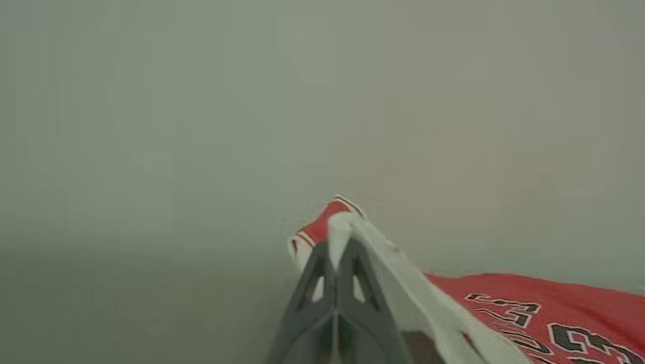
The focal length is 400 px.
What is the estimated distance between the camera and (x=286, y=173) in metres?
0.442

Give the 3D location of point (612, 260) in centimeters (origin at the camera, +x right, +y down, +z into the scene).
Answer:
(41.8, 11.2, 55.4)

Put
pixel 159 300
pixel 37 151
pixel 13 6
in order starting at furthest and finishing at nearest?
pixel 37 151
pixel 13 6
pixel 159 300

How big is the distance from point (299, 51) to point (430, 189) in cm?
21.6

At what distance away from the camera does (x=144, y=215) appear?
444 millimetres

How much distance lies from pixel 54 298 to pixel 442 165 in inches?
15.36

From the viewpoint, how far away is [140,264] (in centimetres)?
47.0

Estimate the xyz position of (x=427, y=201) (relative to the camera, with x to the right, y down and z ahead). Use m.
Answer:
(0.126, 0.023, 0.477)

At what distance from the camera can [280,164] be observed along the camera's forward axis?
436 mm

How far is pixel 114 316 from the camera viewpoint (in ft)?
0.896

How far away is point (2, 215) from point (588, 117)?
660 mm

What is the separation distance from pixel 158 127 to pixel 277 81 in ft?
0.417

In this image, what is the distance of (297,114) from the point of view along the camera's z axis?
41.4 cm

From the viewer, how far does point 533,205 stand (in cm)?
49.6

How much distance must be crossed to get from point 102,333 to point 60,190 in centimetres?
23.0

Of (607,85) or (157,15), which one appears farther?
(607,85)

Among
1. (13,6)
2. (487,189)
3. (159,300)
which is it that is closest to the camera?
(159,300)

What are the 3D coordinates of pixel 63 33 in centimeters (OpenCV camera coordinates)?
(-23.0, -13.2, 36.0)

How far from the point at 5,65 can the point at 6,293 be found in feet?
0.695

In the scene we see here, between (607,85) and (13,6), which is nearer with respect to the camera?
(13,6)

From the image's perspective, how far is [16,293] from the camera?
11.26 inches

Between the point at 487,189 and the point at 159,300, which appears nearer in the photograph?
the point at 159,300

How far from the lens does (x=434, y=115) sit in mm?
431
